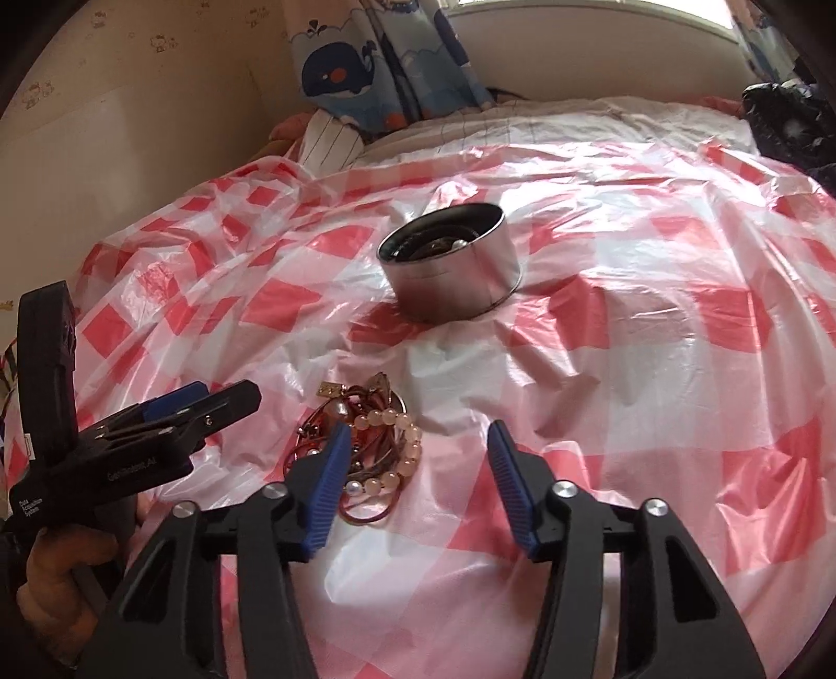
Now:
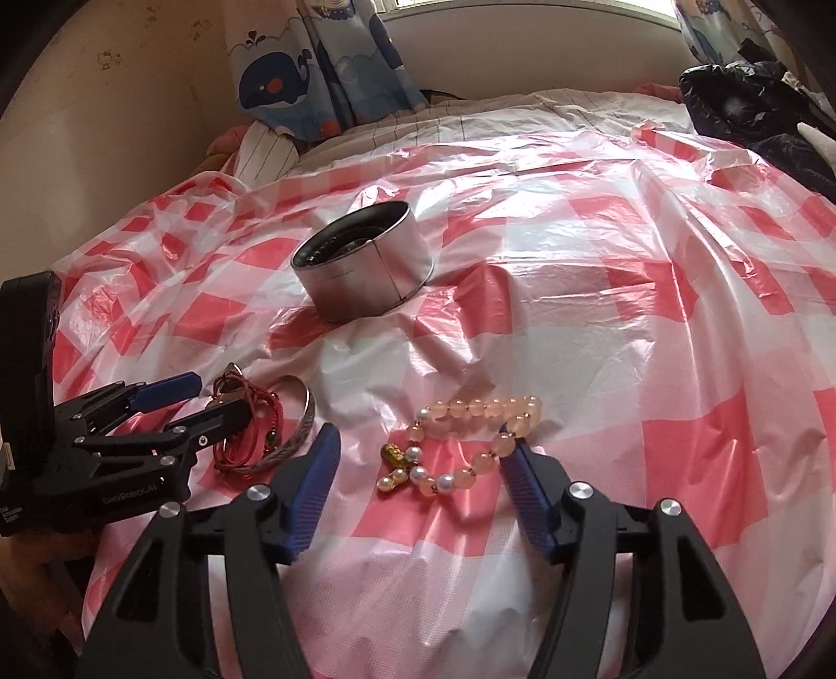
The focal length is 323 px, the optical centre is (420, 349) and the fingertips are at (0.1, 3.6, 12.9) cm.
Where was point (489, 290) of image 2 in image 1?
[585, 305]
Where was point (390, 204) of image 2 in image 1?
[478, 206]
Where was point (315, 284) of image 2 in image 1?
[402, 281]
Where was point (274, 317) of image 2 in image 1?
[353, 309]
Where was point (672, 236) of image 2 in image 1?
[749, 264]
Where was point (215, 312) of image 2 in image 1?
[287, 299]
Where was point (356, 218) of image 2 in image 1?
[442, 216]
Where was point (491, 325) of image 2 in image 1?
[589, 339]
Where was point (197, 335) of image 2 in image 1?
[268, 322]
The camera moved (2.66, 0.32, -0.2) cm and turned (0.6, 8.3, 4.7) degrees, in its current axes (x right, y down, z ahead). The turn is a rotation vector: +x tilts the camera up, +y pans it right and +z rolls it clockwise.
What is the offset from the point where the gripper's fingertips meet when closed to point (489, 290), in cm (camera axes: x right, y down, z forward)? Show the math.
Match in image 1: (585, 305)
Lens distortion: too large to triangulate
Depth by eye ≈ 17.3 cm
Right of the camera = (x - centre x) × depth / focal length = (489 - 420) × 17.3 / 323 = 3.7 cm
Down from the camera = (y - centre y) × depth / focal length = (290 - 349) × 17.3 / 323 = -3.2 cm
Offset = (right, down, depth) - fingertips = (3.7, -3.2, 17.3) - (0.1, 3.6, 12.9) = (3.6, -6.8, 4.4) cm
Would closing now pinch that exact spot? no
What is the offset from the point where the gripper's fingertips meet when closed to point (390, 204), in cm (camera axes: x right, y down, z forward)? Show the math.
Match in image 1: (478, 206)
Lens distortion: too large to triangulate
Depth by eye ≈ 23.8 cm
Right of the camera ≈ -2.4 cm
Down from the camera ≈ -11.5 cm
Offset = (right, down, depth) - fingertips = (-2.4, -11.5, 23.8) - (0.1, 3.6, 12.9) = (-2.5, -15.1, 10.9) cm
Would closing now pinch that exact spot? no
